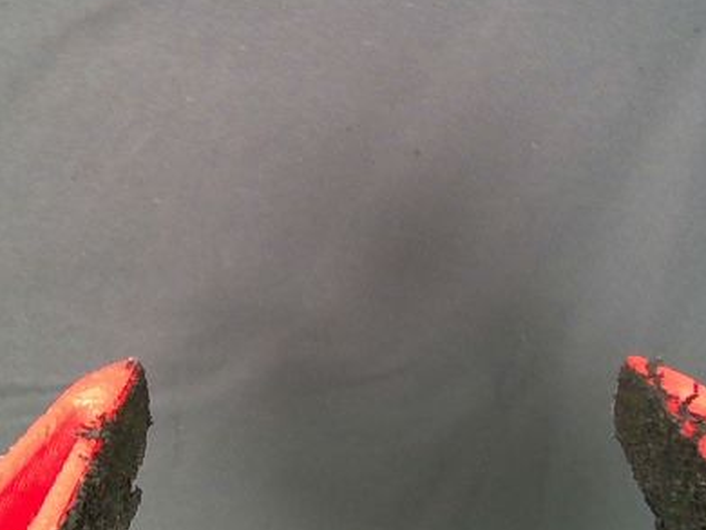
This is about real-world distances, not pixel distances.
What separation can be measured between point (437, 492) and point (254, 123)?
11.7 centimetres

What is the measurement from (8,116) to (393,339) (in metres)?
0.11

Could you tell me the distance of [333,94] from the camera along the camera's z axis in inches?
6.77

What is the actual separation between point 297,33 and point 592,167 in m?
0.08

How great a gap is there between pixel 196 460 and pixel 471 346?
3.28 inches

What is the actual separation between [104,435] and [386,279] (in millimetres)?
115

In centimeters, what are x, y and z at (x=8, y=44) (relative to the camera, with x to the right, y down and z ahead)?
(-8.3, -5.3, 16.1)

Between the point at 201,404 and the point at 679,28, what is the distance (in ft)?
0.52

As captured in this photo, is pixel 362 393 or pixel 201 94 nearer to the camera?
pixel 201 94

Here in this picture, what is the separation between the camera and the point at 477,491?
20.8cm

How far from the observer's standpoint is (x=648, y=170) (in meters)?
0.18

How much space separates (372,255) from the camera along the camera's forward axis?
0.18 meters

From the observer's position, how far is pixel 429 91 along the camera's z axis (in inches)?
6.85

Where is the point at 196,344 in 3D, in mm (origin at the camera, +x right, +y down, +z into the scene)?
(-42, 21, 188)

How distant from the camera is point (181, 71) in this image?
167 millimetres

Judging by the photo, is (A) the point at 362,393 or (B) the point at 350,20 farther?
(A) the point at 362,393

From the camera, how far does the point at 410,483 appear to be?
20.5 cm

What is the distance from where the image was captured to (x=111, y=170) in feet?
0.57

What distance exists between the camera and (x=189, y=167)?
0.571 feet

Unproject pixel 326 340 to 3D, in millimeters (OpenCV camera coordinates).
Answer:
(-7, 20, 191)

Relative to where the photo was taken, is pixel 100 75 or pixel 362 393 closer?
pixel 100 75
